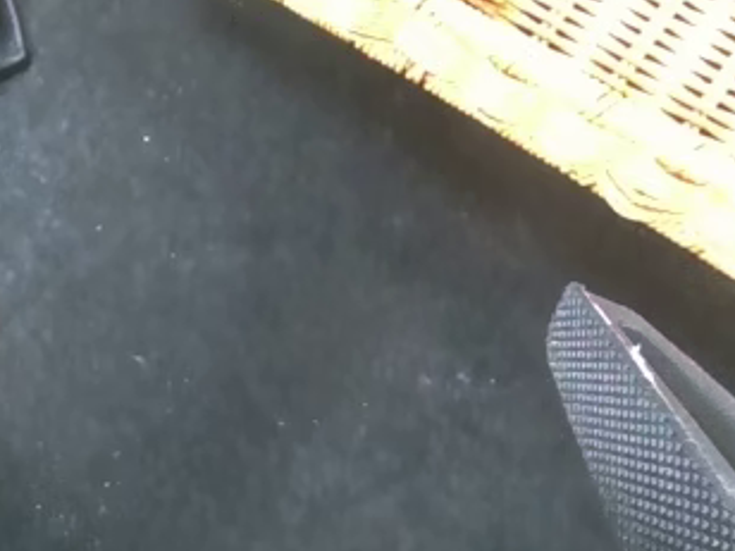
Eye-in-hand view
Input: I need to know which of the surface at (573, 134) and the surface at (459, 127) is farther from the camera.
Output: the surface at (459, 127)
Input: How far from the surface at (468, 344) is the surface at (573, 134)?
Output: approx. 0.077 metres
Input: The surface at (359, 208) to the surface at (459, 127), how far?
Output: approx. 0.045 metres
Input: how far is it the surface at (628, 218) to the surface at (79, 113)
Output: approx. 0.208 metres
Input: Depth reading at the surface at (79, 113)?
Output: approx. 0.305 metres
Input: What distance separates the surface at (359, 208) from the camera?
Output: approx. 0.292 metres
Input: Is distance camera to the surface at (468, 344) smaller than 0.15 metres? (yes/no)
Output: no
